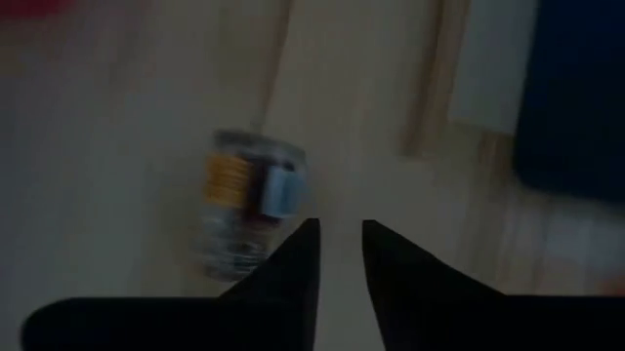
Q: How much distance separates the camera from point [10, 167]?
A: The camera is 14.1 centimetres from point [10, 167].
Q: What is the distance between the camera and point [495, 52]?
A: Depth: 17.2 centimetres.
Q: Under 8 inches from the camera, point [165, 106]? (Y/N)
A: Y
